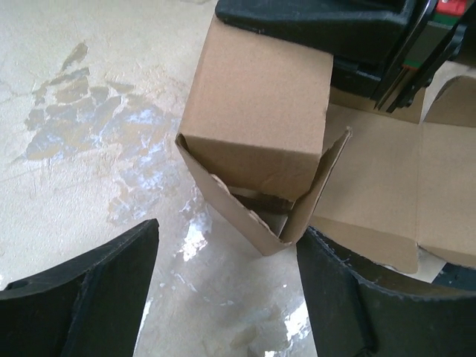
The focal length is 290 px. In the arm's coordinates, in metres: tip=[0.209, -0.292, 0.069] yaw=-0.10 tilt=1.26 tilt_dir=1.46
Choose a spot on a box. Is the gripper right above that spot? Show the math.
Box: at (250, 137)
Going straight down, the gripper lands at: (226, 249)
Gap right in the image ≈ 0.009 m
Gap up in the image ≈ 0.024 m
Image right, in the arm's axes = (cos(yaw), sin(yaw)) = (cos(-0.10), sin(-0.10)) = (0.995, -0.100)
Image up, in the arm's axes = (-sin(yaw), cos(yaw)) = (0.100, 0.995)
Move = gap right × image right + gap up × image up = 0.009 × (0.995, -0.100) + 0.024 × (0.100, 0.995) = (0.011, 0.023) m
New position = tip + move = (0.209, -0.292) + (0.011, 0.023) = (0.220, -0.269) m
Length of the move = √(0.011² + 0.023²) = 0.025 m
Lined up (within 0.02 m)? 0.025 ≥ 0.02, so no
